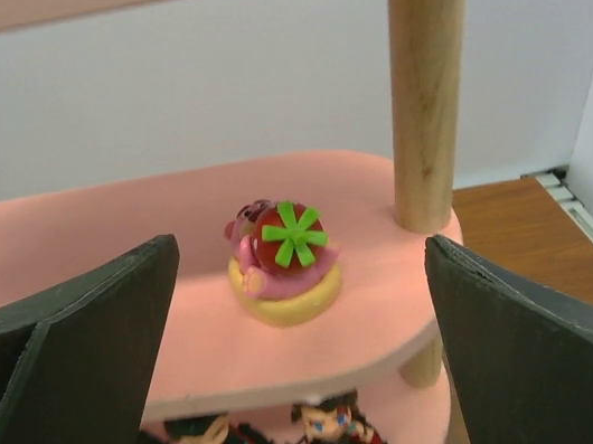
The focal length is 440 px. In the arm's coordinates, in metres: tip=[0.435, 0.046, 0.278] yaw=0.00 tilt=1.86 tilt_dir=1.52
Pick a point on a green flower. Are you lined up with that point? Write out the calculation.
Green flower: at (297, 234)
Going straight down, the gripper lands at: (326, 361)
Error right in the image ≈ -0.004 m
Error up in the image ≈ 0.024 m
Image right, in the arm's axes = (cos(yaw), sin(yaw)) = (cos(0.00), sin(0.00)) = (1.000, 0.000)
Image up, in the arm's axes = (-sin(yaw), cos(yaw)) = (0.000, 1.000)
Move = error right × image right + error up × image up = -0.004 × (1.000, 0.000) + 0.024 × (0.000, 1.000) = (-0.004, 0.024) m
Goal = tip + move = (0.435, 0.046) + (-0.004, 0.024) = (0.431, 0.070) m
Length of the move = √((-0.004)² + 0.024²) = 0.024 m
Lined up (within 0.02 m)? 0.024 ≥ 0.02, so no
